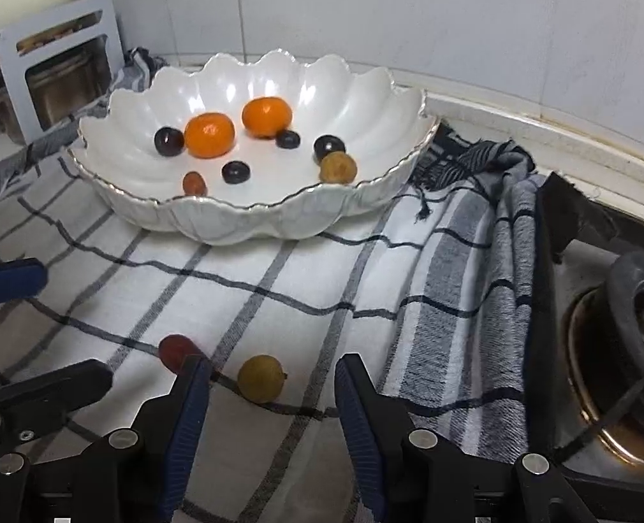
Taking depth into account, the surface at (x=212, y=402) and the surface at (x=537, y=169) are 37.2 centimetres apart.
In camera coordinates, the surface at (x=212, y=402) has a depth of 17.7 centimetres.
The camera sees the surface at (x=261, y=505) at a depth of 14.2 centimetres.
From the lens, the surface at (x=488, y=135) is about 36.7 centimetres away.
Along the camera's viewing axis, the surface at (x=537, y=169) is 35.9 centimetres out.
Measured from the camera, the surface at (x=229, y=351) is 20.0 centimetres away.
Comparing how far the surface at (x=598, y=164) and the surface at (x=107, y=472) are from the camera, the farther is the surface at (x=598, y=164).
